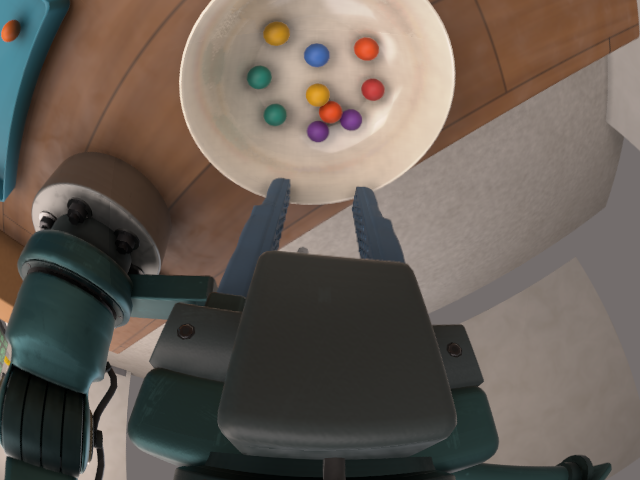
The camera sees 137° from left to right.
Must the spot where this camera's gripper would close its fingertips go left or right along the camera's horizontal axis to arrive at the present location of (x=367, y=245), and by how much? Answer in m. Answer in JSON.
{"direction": "right", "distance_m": 0.019}

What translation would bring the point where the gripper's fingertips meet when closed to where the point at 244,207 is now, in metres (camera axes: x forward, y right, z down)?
(0.073, -0.071, -0.001)

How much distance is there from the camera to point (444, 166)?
4.057ft

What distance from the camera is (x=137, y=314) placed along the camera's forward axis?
195 millimetres

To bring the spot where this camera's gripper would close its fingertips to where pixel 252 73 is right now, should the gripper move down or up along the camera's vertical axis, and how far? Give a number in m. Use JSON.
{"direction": "up", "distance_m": 0.070}

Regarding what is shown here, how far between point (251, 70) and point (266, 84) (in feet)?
0.04

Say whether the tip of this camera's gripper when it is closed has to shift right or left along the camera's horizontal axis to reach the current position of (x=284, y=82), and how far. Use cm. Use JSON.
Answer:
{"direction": "left", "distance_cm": 2.4}

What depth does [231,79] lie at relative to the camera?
140 millimetres

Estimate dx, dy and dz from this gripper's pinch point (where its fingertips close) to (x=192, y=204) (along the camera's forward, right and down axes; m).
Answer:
(0.060, -0.119, -0.004)

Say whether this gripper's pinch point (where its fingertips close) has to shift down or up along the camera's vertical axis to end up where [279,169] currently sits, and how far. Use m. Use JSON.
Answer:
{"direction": "up", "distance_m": 0.020}

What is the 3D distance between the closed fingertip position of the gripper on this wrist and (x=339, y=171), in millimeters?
31

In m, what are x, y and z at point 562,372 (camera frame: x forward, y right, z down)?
(2.007, 2.932, 1.602)

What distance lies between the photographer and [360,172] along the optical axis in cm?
18.1

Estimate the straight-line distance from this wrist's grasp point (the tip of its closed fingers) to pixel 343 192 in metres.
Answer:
0.02

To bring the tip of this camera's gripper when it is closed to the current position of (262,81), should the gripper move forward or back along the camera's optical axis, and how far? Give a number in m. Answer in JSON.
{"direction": "back", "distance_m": 0.028}

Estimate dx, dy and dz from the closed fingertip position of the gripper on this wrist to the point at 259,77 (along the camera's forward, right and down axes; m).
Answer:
(-0.031, -0.037, -0.067)

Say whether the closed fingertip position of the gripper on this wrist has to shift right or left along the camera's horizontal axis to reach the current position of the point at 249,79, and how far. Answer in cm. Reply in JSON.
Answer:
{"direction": "left", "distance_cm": 4.4}

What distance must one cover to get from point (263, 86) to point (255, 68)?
13mm

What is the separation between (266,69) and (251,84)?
13 millimetres

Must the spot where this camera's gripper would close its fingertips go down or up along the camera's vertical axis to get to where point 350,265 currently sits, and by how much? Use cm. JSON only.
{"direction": "down", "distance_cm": 3.3}
